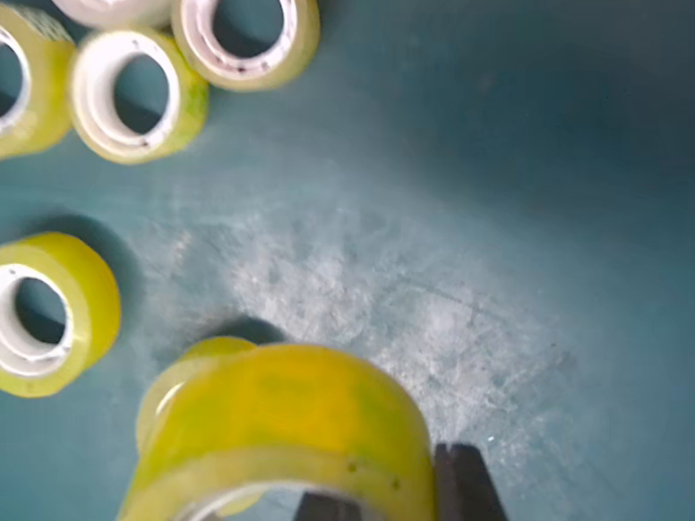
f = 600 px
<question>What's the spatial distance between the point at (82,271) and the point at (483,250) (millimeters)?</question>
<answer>130</answer>
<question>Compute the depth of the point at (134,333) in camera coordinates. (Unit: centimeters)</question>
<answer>21.6</answer>
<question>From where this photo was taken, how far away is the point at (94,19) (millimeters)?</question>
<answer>181</answer>
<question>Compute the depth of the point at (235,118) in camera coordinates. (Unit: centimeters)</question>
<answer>19.6</answer>
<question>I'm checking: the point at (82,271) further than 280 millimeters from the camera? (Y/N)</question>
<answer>N</answer>
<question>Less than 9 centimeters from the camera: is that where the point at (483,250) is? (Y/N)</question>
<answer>N</answer>
